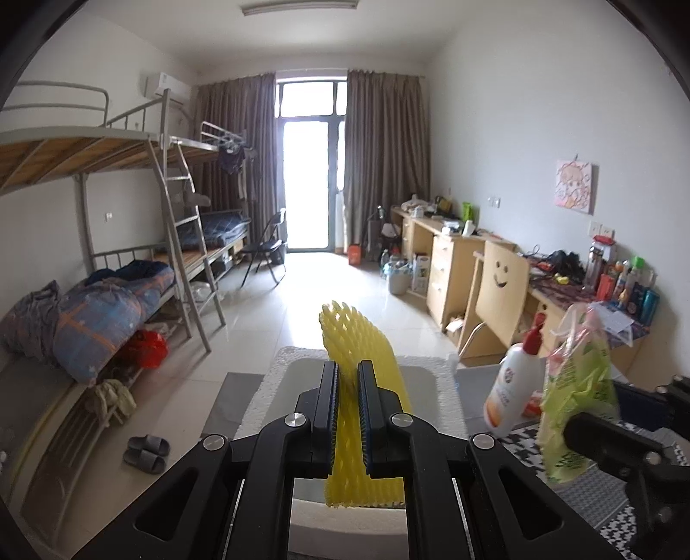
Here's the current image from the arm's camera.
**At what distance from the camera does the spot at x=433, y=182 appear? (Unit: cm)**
~319.7 centimeters

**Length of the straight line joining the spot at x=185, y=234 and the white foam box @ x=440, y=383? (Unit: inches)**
~125.0 inches

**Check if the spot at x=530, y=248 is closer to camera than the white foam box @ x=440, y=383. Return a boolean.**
false

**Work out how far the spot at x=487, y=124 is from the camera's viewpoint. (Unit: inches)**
~68.7 inches

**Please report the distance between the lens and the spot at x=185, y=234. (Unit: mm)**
~2586 millimeters

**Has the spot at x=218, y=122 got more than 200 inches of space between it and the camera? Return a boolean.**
false

